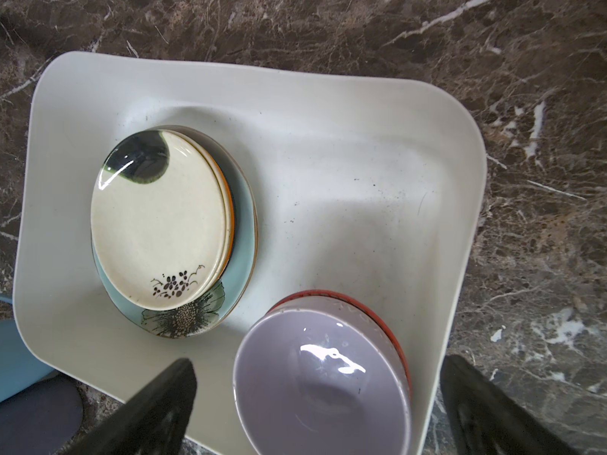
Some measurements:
lens-to-pixel <229, 37> distance	26 centimeters
pixel <143, 356> z distance from camera	26 centimeters
d(pixel <143, 356>, pixel <338, 232>)	22 centimeters
closest between pixel <112, 200> and pixel <587, 213>	pixel <587, 213>
